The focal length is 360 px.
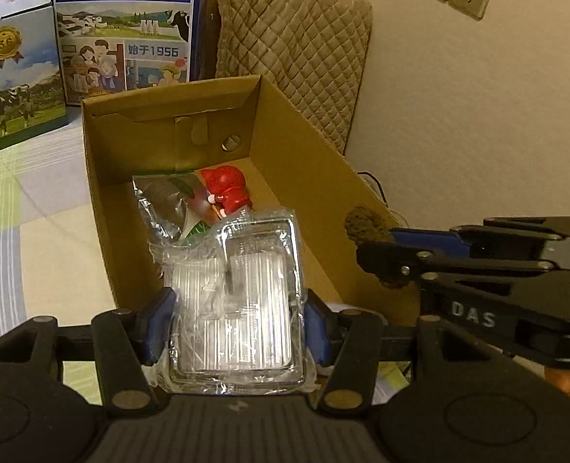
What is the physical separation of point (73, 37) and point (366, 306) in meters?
0.525

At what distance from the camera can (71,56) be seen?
16.89 inches

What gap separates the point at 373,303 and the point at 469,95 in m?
0.536

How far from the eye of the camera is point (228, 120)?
42.3 cm

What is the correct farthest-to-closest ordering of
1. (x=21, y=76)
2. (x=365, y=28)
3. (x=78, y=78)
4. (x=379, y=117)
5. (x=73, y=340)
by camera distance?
(x=379, y=117)
(x=365, y=28)
(x=78, y=78)
(x=21, y=76)
(x=73, y=340)

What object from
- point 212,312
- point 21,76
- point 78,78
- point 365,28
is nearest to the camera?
point 212,312

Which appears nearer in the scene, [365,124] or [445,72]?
[445,72]

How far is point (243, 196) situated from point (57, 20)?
38.1cm

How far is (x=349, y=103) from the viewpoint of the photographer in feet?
2.810

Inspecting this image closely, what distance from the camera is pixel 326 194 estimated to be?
0.356 metres

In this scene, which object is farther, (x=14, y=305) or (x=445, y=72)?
(x=445, y=72)

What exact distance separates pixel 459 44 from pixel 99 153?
2.212 feet

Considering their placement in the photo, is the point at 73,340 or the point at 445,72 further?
the point at 445,72

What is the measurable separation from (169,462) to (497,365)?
7.0 centimetres

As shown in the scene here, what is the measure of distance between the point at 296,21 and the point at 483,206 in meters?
0.538

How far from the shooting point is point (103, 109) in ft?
1.075

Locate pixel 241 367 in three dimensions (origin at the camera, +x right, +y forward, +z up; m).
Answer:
(-0.015, 0.131, -0.052)

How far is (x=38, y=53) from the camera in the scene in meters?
0.354

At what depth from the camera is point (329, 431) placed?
56 mm

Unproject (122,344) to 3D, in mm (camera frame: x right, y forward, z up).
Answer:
(-39, 80, -28)

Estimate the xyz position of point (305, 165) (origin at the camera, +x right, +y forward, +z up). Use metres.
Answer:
(0.022, 0.375, 0.069)

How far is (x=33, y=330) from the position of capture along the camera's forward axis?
0.078 meters

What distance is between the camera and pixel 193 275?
0.145m
